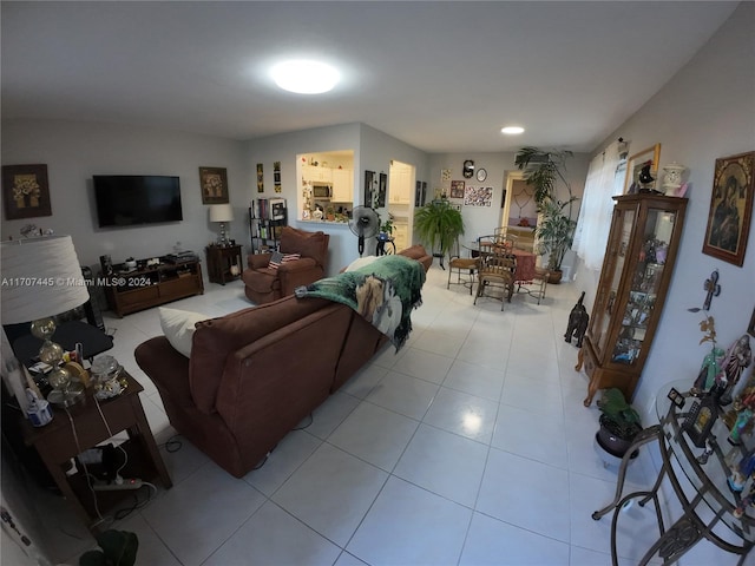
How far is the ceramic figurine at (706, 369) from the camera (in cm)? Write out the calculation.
Edge pixels: (719, 347), (700, 393)
Real size ≈ 19.0 cm
Size in pixels = √((719 - 700)² + (393 - 347)²) = 50 px
Focal length ≈ 300 px
Distance = focal length × real size / size in pixels = 300 × 19.0 / 50 = 114.0 cm
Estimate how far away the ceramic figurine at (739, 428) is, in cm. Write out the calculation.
Edge pixels: (750, 409), (730, 442)
Real size ≈ 11.9 cm
Size in pixels = √((750 - 730)² + (442 - 409)²) = 39 px
Distance = focal length × real size / size in pixels = 300 × 11.9 / 39 = 91.5 cm
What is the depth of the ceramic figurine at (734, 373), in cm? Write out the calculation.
Edge pixels: (751, 338), (720, 397)
Real size ≈ 23.4 cm
Size in pixels = √((751 - 720)² + (397 - 338)²) = 67 px
Distance = focal length × real size / size in pixels = 300 × 23.4 / 67 = 104.8 cm
